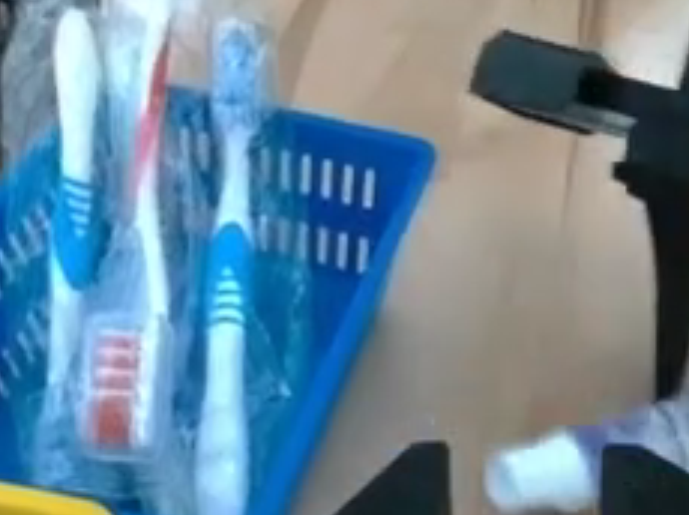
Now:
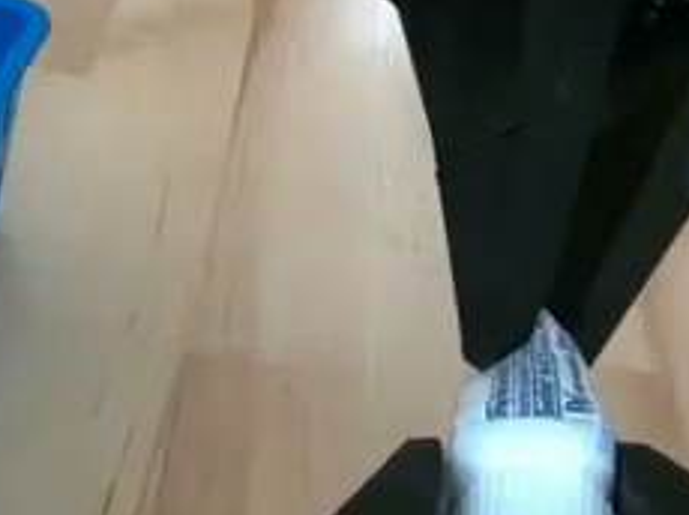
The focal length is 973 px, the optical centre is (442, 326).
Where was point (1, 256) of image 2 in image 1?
[389, 329]
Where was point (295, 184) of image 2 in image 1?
[615, 268]
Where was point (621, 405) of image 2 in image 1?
out of view
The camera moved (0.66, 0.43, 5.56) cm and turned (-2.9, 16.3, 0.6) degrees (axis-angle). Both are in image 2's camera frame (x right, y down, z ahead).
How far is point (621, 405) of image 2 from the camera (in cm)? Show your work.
Match in image 1: out of view, so can't triangulate
Depth ≈ 27.6 cm
